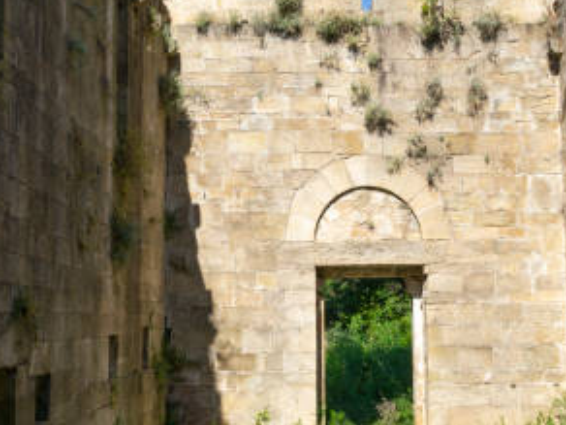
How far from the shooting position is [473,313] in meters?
11.3

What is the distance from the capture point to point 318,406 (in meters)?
11.5

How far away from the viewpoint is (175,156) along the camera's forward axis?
1166cm

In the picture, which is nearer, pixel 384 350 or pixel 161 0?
pixel 161 0

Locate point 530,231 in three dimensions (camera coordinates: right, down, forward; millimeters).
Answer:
(3138, 246, 11399)

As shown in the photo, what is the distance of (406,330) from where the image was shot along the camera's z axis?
19434 mm

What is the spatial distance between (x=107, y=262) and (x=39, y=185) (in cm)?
213

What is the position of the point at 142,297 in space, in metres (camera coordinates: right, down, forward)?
(-1.55, 0.94, 10.11)

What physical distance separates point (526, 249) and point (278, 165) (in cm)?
332

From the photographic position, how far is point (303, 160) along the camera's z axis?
11.6 metres

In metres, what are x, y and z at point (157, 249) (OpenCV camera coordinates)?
(-1.51, 0.44, 11.07)

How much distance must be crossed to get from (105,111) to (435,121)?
466cm

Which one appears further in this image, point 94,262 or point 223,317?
point 223,317

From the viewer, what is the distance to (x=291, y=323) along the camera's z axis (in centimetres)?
1133

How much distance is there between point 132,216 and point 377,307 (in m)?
12.5

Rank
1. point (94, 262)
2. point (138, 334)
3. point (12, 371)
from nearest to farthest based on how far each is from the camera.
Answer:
point (12, 371) < point (94, 262) < point (138, 334)

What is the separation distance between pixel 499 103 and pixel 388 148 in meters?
1.56

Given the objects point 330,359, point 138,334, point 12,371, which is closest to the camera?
point 12,371

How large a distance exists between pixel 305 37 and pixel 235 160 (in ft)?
6.07

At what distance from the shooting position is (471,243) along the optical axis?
1140cm

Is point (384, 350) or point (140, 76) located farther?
point (384, 350)

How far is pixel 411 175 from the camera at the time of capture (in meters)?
11.5

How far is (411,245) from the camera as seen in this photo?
11.4m
